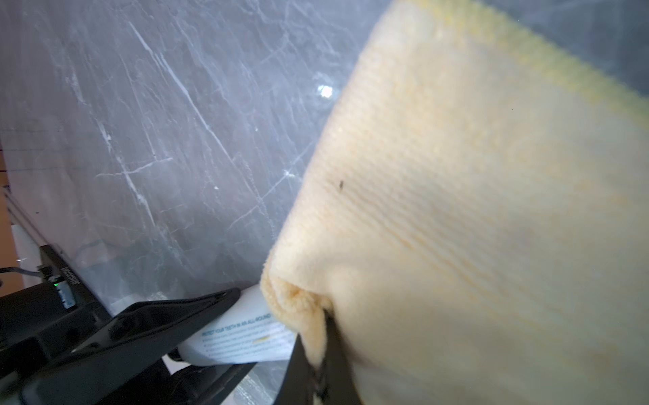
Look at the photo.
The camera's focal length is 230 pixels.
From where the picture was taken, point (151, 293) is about 21.2 centimetres away.
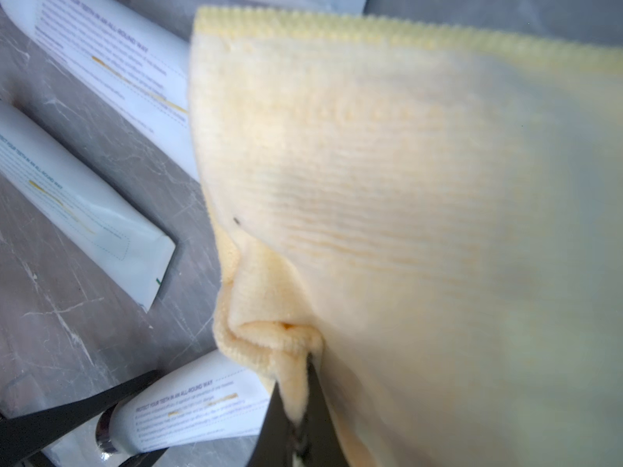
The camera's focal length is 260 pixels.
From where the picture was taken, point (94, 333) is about 18.4 centimetres away.
